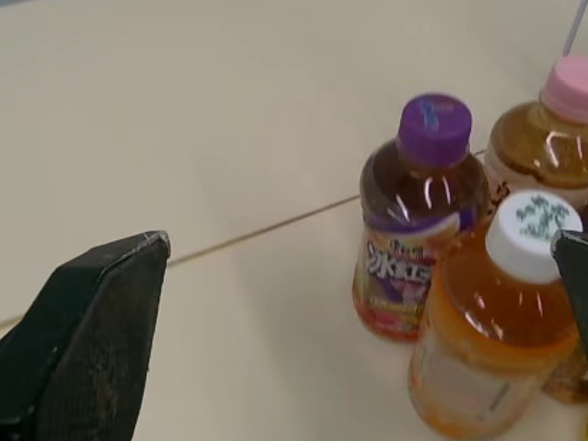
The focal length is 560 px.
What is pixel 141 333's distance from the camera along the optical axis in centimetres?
8.7

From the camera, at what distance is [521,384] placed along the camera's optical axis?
22.3 cm

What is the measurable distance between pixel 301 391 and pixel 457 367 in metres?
0.109

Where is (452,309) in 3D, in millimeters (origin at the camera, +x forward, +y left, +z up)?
(214, -61, -34)

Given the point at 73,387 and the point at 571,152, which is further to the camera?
the point at 571,152

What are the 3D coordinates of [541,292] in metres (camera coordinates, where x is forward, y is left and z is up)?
(0.194, -0.087, -0.025)

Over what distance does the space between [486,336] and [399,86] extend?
30.5cm

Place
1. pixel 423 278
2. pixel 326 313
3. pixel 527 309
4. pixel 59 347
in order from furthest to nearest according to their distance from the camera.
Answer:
1. pixel 326 313
2. pixel 423 278
3. pixel 527 309
4. pixel 59 347

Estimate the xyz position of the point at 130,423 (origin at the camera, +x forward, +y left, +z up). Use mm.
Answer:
(82, 23, -29)

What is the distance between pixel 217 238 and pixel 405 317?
5.62 inches

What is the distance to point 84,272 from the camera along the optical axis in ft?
0.251

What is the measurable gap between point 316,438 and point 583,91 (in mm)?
212

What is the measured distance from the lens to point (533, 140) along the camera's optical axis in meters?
0.253

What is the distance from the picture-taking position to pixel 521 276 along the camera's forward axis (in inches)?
7.40

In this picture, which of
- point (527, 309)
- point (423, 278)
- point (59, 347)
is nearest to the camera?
point (59, 347)

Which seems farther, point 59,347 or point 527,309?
point 527,309

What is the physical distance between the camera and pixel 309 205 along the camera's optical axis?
393 millimetres

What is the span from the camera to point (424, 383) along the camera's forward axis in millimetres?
271

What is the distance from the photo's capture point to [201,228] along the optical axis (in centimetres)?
38.5

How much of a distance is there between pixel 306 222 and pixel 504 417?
178 millimetres

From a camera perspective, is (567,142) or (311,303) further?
(311,303)

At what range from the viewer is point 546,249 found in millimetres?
179
